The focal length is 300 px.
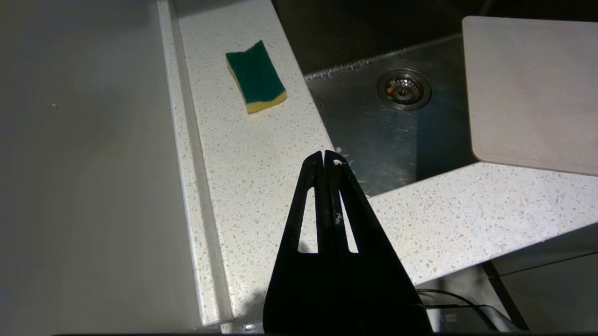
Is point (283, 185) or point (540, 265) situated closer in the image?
point (283, 185)

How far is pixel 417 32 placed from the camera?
69.1 cm

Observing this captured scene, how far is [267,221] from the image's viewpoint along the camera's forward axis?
1.096 feet

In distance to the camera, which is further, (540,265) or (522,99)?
(540,265)

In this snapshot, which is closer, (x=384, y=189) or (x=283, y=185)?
(x=283, y=185)

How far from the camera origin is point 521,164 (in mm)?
347

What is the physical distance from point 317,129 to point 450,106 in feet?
1.320

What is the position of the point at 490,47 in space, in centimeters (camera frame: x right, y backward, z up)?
(27.2, -42.4, 17.7)

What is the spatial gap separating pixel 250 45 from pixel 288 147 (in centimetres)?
17.6

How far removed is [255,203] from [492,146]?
11.29 inches

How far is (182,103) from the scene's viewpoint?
34.2 centimetres

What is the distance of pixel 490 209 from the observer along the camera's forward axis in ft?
1.066

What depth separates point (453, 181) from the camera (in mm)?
337

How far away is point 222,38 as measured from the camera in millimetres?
443

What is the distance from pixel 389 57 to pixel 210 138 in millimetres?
513

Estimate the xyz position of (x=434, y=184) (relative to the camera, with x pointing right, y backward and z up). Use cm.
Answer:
(15.2, -33.7, -1.3)

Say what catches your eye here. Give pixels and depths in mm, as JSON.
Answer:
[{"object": "drain", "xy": [403, 88], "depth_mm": 669}]

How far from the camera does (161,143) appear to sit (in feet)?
1.046
